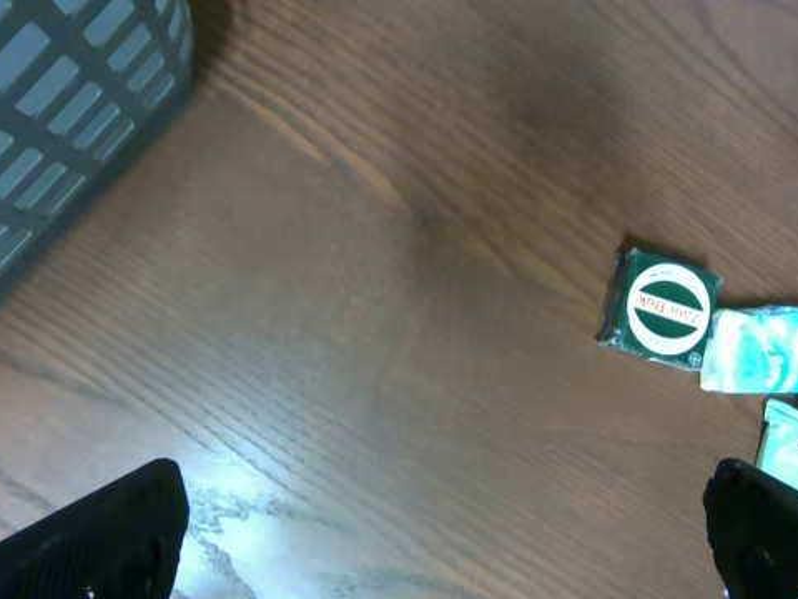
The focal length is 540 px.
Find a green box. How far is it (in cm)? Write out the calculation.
Pixel: (660, 301)
Edge pixels: (607, 295), (709, 321)
Size in pixels = √((709 - 607)² + (321 - 295)²) = 105 px
True size ≈ 6.4 cm
Distance from the camera = focal length · true size / size in pixels = 540 · 6.4 / 105 = 32.9 cm
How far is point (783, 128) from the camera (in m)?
0.384
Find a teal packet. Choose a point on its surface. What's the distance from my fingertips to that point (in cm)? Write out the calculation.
Where the fingertips would meet: pixel (436, 492), depth ≈ 9.5 cm
Teal packet: pixel (763, 358), depth ≈ 33.2 cm
Forward = object depth - fingertip depth = 33.2 - 9.5 = 23.7 cm
Right of the fingertips ≈ 20.1 cm
Down from the fingertips ≈ 0.2 cm
Distance = √(forward² + right² + down²) = √(23.7² + 20.1² + 0.2²) = 31.1 cm
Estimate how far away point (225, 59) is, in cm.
32.9
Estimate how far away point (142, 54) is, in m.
0.234
